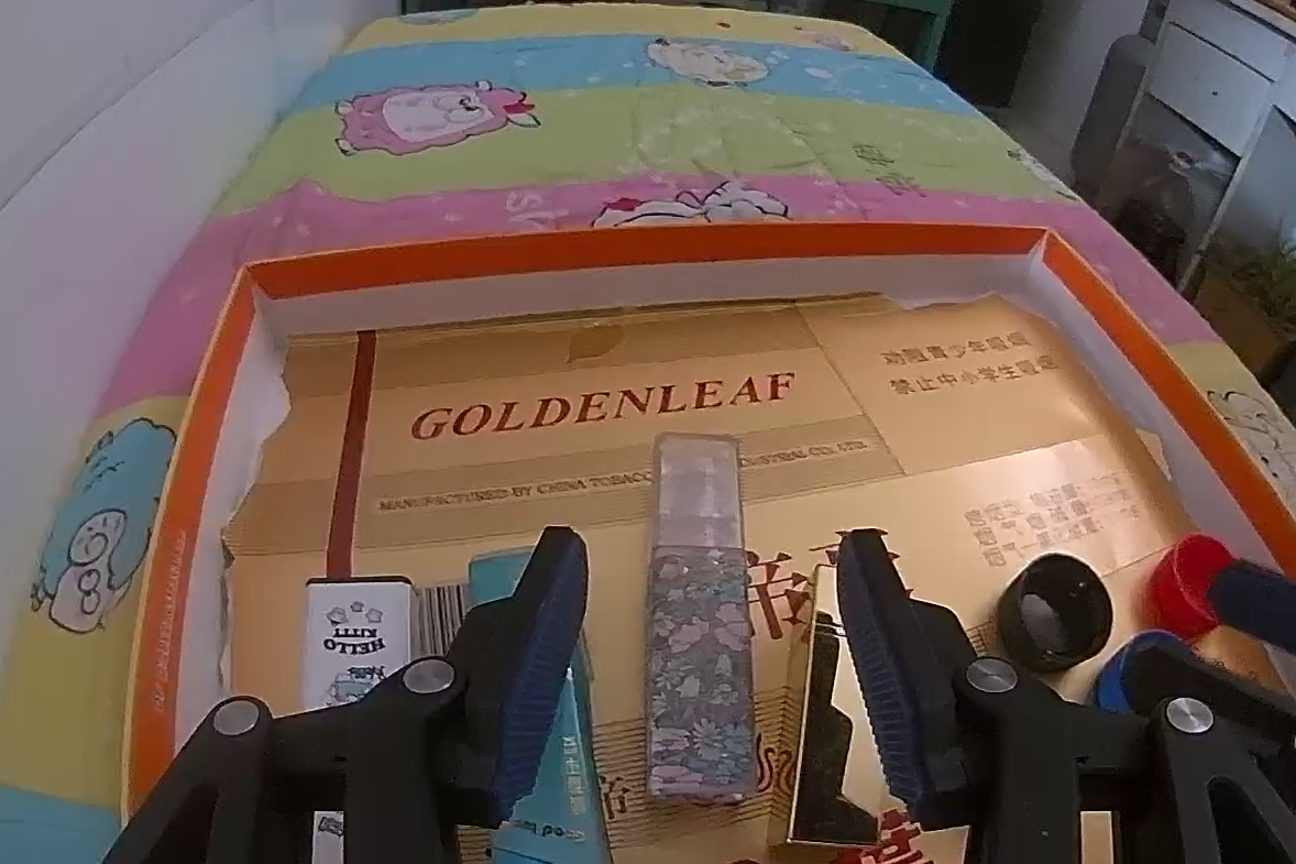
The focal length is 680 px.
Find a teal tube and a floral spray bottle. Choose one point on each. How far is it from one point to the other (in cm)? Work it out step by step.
Teal tube: at (555, 849), depth ≈ 9.7 cm
Floral spray bottle: at (700, 640), depth ≈ 12.4 cm
Gap in the image plane ≈ 4.2 cm
Depth gap = 12.4 - 9.7 = 2.7 cm
Straight-line distance = √(gap in the image plane² + depth gap²) = √(4.2² + 2.7²) = 5.0 cm
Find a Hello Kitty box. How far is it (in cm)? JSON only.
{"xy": [359, 640], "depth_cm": 11.7}
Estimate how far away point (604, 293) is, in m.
0.22
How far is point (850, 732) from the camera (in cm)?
11.7
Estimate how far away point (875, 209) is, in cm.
31.8
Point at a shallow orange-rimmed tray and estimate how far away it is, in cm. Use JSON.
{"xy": [621, 254], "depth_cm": 21.4}
